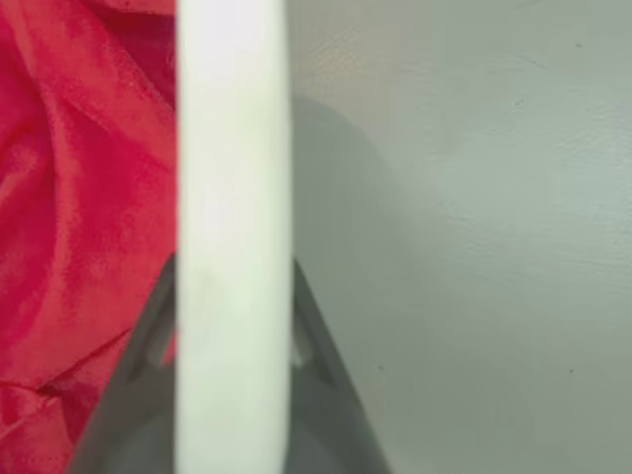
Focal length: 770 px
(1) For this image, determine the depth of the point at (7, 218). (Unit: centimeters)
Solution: 16 cm
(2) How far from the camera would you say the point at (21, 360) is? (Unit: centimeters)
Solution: 17 cm
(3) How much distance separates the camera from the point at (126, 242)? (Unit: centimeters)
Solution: 17 cm
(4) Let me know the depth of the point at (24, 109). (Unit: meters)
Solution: 0.17 m
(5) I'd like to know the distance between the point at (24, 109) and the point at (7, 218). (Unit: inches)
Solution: 1 in
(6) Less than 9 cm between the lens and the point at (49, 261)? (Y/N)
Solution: N
